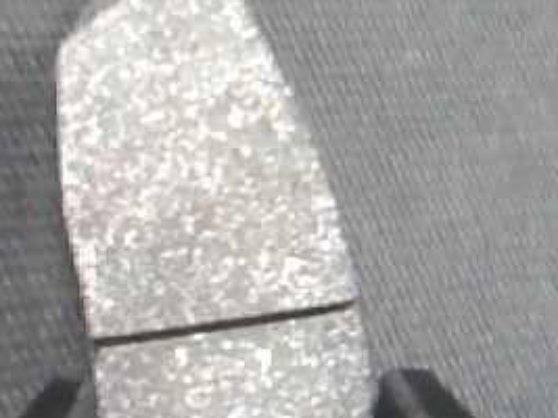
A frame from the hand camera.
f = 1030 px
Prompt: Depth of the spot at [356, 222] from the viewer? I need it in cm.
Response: around 16.4 cm

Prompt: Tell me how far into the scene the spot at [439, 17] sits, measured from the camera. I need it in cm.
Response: around 17.6 cm

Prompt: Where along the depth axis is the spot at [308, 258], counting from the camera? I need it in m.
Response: around 0.125 m

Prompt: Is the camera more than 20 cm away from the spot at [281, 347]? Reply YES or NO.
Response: NO

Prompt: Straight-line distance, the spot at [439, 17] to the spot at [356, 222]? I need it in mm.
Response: around 40 mm

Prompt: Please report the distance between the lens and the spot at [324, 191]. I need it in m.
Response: around 0.129 m

